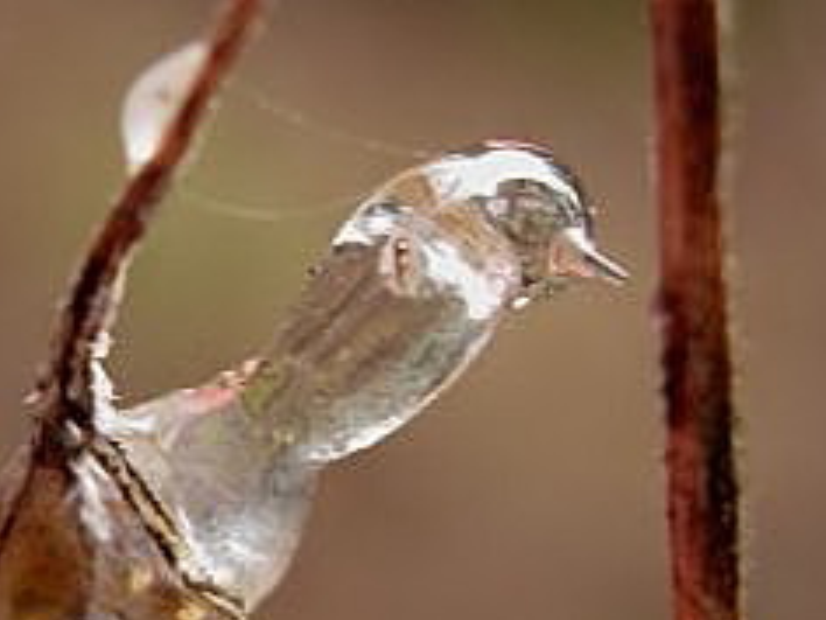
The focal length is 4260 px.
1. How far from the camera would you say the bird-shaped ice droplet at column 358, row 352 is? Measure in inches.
4.2 inches.
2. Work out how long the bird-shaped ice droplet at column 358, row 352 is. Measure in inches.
Around 0.5 inches, longest side.
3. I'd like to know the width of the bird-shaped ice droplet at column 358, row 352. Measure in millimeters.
About 4 millimeters across.
